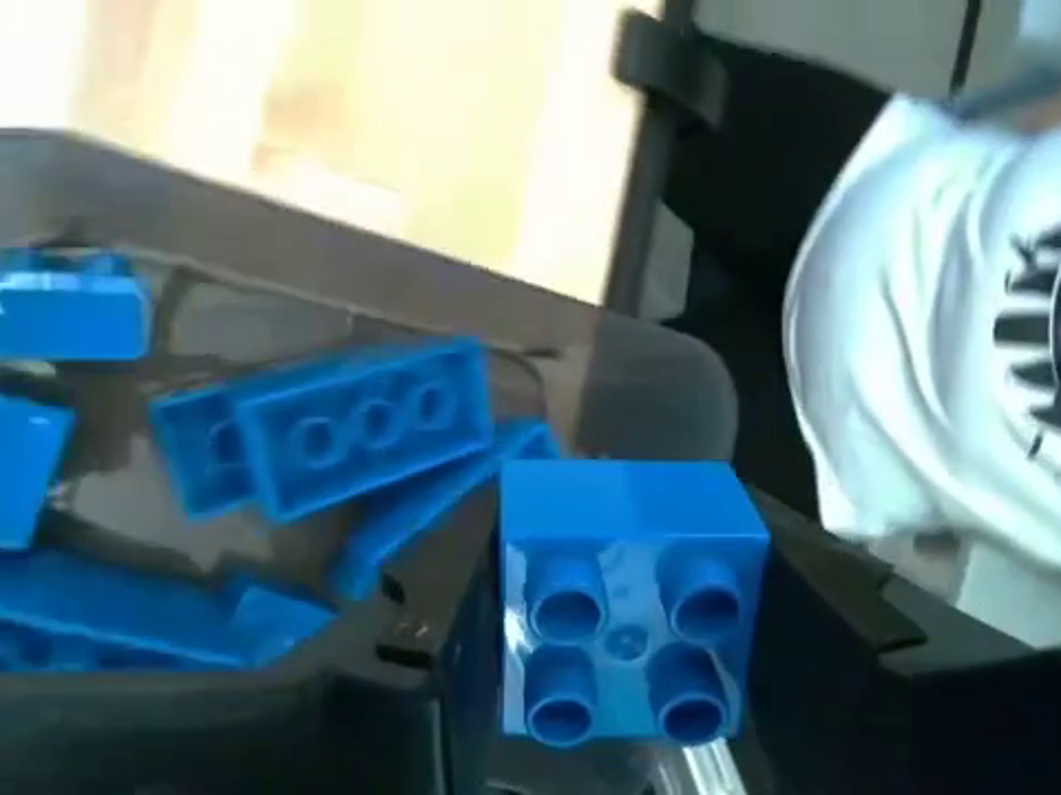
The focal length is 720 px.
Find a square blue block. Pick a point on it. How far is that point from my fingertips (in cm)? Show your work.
Where the fingertips would meet: at (596, 530), depth ~ 11.0 cm
Square blue block: at (624, 597), depth ~ 8.6 cm
Ahead = object depth - fingertip depth = 8.6 - 11.0 = -2.4 cm
Right of the fingertips ~ 0.1 cm
Down from the fingertips ~ 0.4 cm
Straight-line distance = sqrt(ahead**2 + right**2 + down**2) = sqrt((-2.4)**2 + 0.1**2 + 0.4**2) = 2.4 cm
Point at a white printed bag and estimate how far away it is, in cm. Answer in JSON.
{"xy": [1055, 332], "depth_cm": 50.0}
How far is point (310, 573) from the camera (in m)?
0.229
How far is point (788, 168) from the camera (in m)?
0.682
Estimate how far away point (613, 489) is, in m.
0.094
